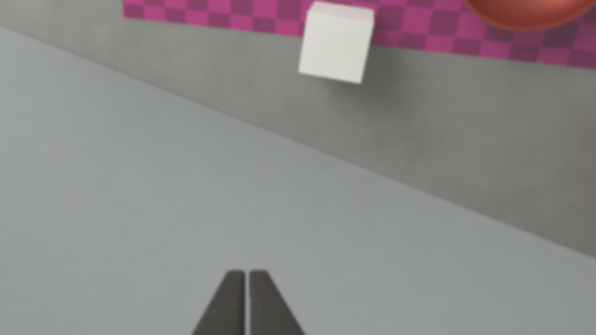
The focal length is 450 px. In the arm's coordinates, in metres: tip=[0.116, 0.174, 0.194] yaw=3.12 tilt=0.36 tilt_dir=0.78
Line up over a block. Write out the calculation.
Block: at (337, 42)
Spot straight below the gripper: (321, 63)
Error right in the picture ≈ 0.010 m
Error up in the picture ≈ 0.015 m
Picture right, in the arm's axes = (cos(yaw), sin(yaw)) = (cos(3.12), sin(3.12)) = (-1.000, 0.022)
Picture up, in the arm's axes = (-sin(yaw), cos(yaw)) = (-0.022, -1.000)
Move = error right * picture right + error up * picture up = 0.010 * (-1.000, 0.022) + 0.015 * (-0.022, -1.000) = (-0.010, -0.015) m
Goal = tip + move = (0.116, 0.174) + (-0.010, -0.015) = (0.106, 0.159) m
Distance to move = sqrt((-0.010)^2 + (-0.015)^2) = 0.018 m
Lined up before moving (within 0.02 m)? 0.018 < 0.02, so yes
